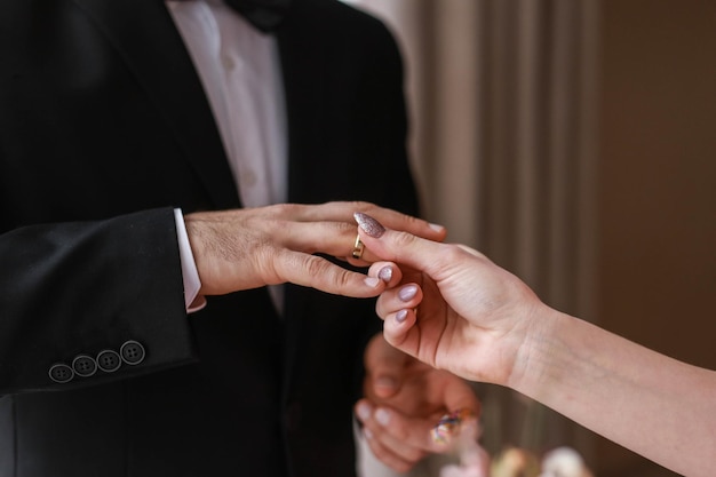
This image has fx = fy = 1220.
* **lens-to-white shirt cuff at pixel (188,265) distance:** 0.859 meters
